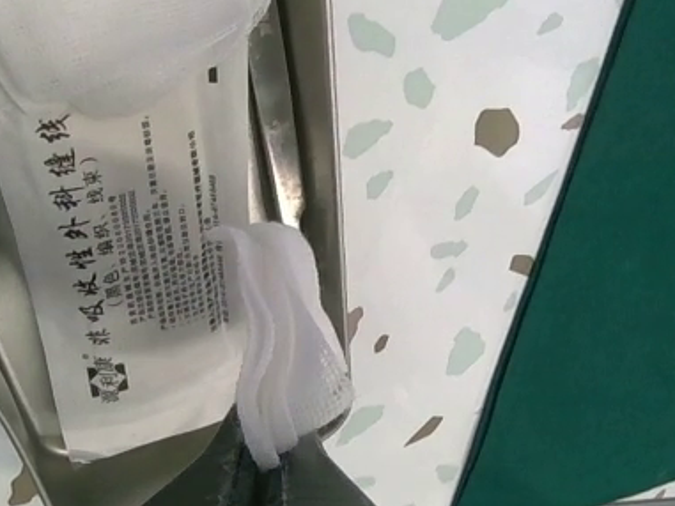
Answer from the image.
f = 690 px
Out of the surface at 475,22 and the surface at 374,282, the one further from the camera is the surface at 374,282.
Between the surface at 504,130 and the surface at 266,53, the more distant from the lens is the surface at 504,130.
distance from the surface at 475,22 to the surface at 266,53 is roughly 63 millimeters
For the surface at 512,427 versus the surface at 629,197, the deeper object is the surface at 512,427.
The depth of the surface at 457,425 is 280 millimeters.
